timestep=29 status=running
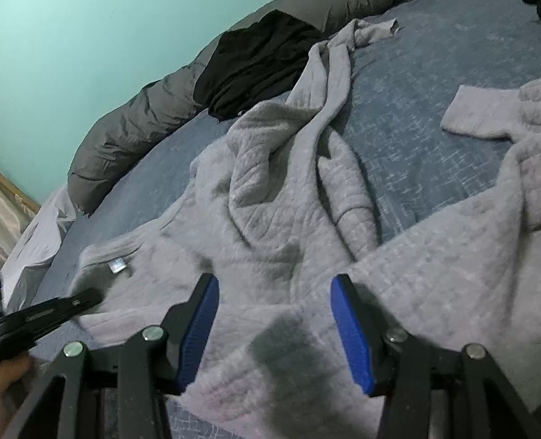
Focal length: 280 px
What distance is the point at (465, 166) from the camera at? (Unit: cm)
I'd estimate 18.2 cm.
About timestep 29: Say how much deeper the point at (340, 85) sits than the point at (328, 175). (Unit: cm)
Approximately 13.6 cm.
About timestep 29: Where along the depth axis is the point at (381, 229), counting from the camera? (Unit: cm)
It's roughly 20.3 cm from the lens.
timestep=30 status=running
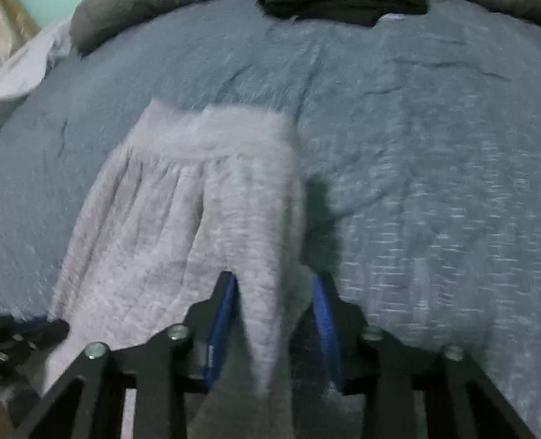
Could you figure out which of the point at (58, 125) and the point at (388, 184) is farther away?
The point at (58, 125), I'd say.
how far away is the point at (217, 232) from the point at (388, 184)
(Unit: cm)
I'd say 14.0 cm.
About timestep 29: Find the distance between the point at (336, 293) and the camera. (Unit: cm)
About 10.8 cm.
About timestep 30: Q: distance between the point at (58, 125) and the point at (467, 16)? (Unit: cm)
That's roughly 85.4 cm.
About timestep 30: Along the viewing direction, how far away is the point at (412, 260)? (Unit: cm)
17.1 cm, roughly.
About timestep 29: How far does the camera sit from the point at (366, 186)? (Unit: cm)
It's roughly 23.8 cm from the lens.
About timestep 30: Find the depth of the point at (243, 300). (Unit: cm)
Around 11.3 cm.
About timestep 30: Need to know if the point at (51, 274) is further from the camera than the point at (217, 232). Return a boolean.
true
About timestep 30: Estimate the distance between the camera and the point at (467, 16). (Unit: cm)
33.5 cm from the camera.
